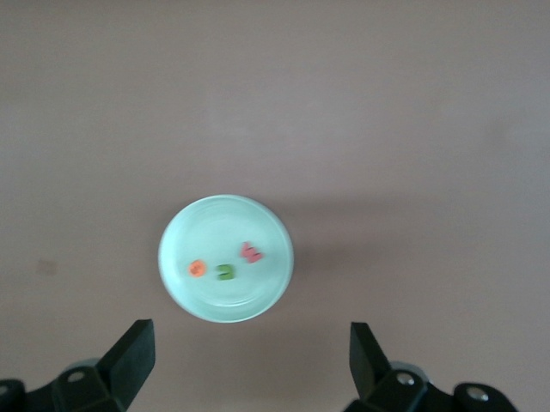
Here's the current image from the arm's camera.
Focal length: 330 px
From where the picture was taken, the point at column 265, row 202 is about 0.511 m away.
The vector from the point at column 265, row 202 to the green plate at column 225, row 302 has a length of 0.170 m.
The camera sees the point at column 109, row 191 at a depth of 0.513 m.
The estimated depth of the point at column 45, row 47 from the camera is 0.485 m.
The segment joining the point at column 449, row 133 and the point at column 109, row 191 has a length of 0.524 m.
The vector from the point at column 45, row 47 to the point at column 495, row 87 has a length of 0.663 m.
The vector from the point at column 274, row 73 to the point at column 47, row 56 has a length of 0.336 m.
